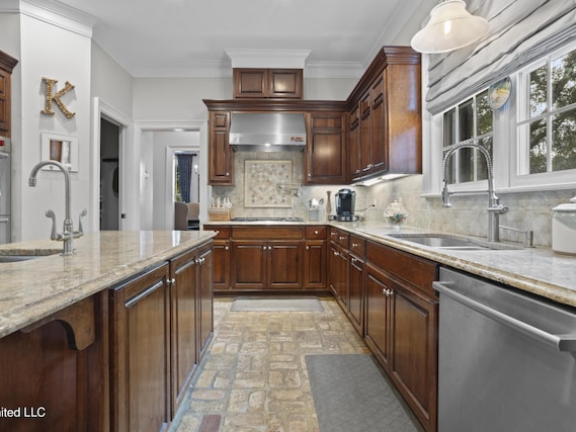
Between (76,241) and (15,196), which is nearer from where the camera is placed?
(76,241)

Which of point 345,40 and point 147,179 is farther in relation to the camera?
point 147,179

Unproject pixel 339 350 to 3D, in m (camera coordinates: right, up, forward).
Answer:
(0.38, -1.00, 2.45)

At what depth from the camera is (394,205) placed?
2656 millimetres

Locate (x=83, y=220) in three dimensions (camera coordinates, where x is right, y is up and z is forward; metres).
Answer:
(-2.21, -0.04, 3.52)

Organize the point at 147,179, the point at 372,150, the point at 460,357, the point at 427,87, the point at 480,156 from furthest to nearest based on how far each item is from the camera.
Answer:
the point at 147,179 → the point at 372,150 → the point at 427,87 → the point at 480,156 → the point at 460,357

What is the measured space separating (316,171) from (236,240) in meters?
1.35

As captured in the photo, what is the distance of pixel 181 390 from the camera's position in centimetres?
165

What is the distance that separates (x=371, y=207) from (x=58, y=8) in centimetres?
394

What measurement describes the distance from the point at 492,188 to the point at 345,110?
2.78m

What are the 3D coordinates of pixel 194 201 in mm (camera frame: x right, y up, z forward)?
(-2455, 373, 8624)

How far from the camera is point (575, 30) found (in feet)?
4.35

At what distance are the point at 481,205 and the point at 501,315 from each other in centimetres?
133

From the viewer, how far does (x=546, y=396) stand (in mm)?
811

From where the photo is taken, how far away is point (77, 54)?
3.38m

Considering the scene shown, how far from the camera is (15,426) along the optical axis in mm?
913

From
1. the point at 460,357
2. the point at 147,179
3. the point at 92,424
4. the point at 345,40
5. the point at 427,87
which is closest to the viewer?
the point at 92,424

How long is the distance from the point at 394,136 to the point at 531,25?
49.6 inches

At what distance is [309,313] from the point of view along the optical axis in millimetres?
3326

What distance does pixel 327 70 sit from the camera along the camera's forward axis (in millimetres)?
4494

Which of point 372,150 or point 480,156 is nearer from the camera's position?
point 480,156

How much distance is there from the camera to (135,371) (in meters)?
1.09

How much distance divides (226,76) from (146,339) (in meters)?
4.08
